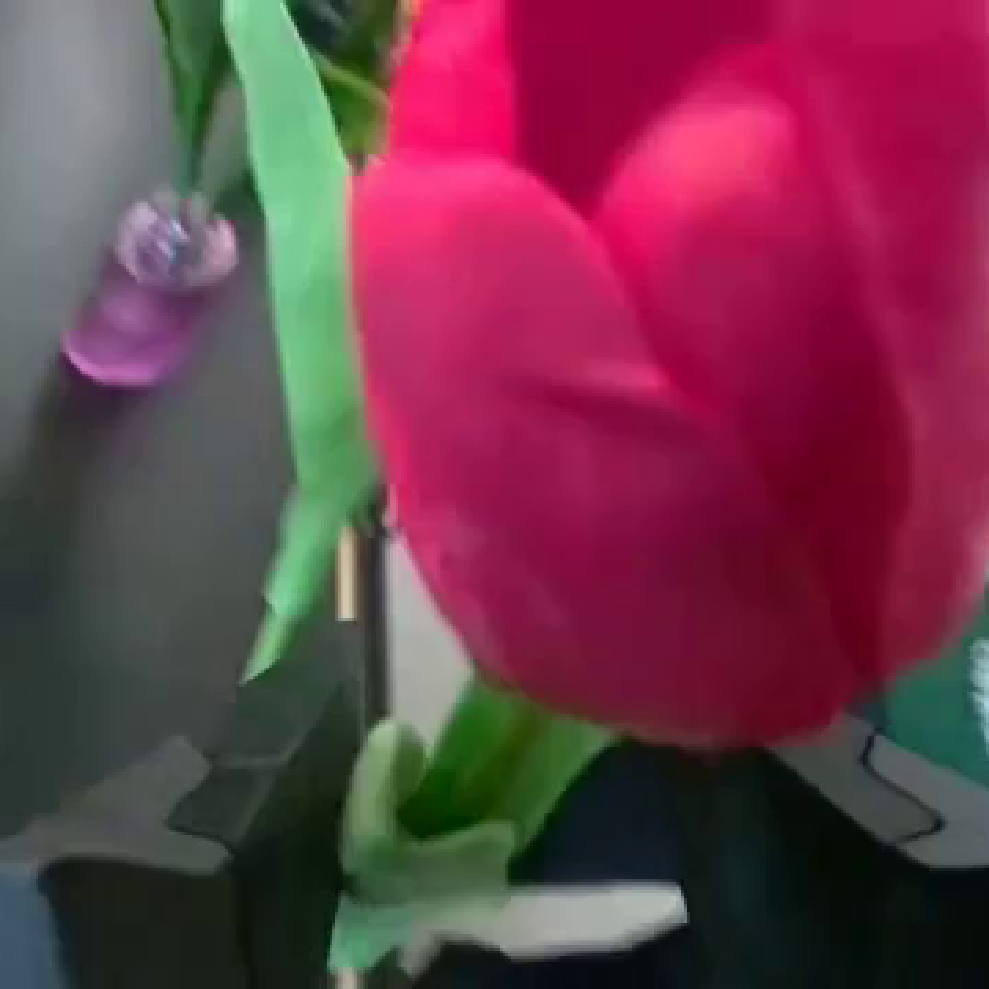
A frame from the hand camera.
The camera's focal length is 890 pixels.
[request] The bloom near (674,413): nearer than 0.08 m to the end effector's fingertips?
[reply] Yes
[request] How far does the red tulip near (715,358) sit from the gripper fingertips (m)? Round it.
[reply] 0.06 m
